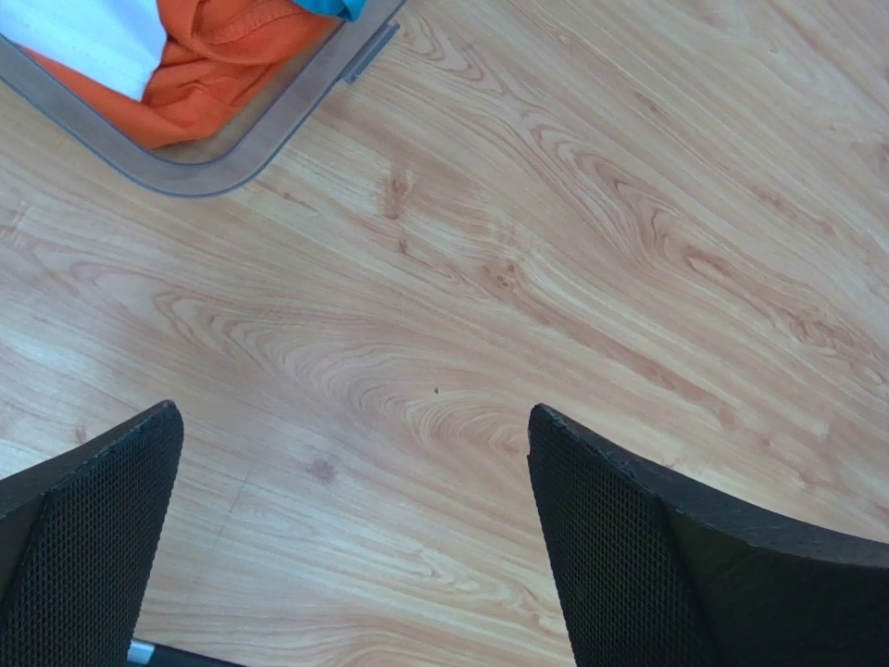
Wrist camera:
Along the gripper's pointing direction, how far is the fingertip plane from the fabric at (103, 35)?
18.1 centimeters.

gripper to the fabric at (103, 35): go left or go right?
Left.

